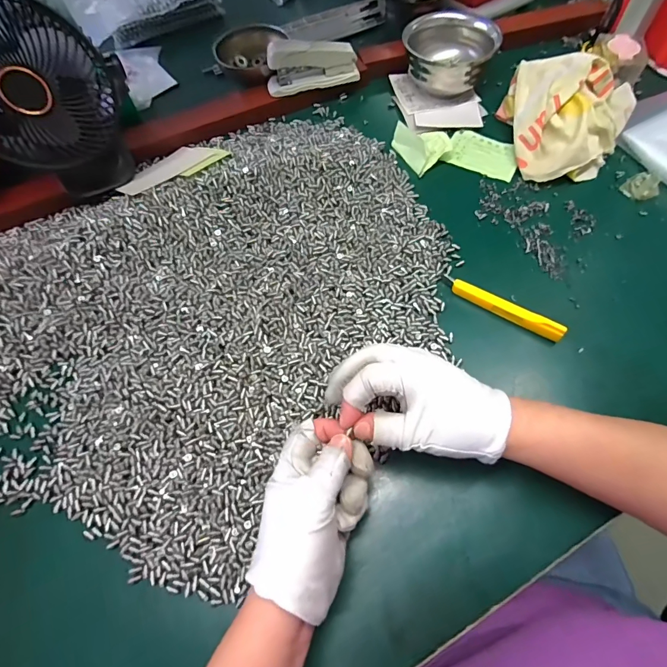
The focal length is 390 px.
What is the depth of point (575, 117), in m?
0.430
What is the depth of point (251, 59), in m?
0.539
